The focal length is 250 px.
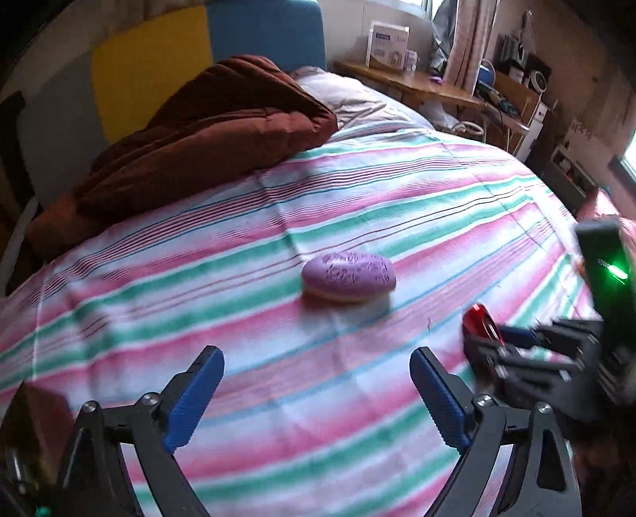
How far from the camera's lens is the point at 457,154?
34.7 centimetres

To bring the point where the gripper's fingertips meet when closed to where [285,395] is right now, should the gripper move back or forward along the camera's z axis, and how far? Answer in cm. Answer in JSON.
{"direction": "forward", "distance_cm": 2.2}

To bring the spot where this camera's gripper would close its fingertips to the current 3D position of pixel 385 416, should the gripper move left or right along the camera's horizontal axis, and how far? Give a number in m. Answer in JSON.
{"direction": "right", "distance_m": 0.049}

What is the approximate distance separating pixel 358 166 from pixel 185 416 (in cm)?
31.4

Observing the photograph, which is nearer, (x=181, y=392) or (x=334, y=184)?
(x=181, y=392)

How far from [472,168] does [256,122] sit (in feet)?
1.159

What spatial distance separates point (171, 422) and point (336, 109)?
1.711 ft

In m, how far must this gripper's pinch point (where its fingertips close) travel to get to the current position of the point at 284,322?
0.056

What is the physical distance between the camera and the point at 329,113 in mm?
248

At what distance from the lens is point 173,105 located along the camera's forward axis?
318mm

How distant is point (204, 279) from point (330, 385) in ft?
0.443

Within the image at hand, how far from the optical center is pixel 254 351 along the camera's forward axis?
16.8cm

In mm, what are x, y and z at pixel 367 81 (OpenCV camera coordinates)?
(196, -737, 682)

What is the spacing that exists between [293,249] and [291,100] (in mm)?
212

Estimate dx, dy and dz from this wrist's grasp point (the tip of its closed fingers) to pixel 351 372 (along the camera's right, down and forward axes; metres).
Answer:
(0.026, 0.033, 0.034)

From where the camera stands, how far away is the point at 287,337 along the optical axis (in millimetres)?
176

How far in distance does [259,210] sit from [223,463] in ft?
0.756

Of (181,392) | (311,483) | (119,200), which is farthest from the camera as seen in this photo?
(119,200)

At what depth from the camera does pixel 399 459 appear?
12.8 centimetres

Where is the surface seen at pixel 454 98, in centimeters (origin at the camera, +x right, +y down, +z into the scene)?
(51.5, -66.9, 61.1)

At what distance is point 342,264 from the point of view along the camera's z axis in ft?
0.598

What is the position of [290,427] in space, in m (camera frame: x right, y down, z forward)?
(-0.017, 0.100, 0.141)

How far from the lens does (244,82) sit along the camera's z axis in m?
0.270

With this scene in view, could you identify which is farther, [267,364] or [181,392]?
[267,364]

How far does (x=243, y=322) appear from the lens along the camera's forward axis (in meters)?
0.180

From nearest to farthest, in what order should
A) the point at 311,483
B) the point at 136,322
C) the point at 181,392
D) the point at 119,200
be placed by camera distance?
1. the point at 181,392
2. the point at 311,483
3. the point at 136,322
4. the point at 119,200

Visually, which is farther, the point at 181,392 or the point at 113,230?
the point at 113,230
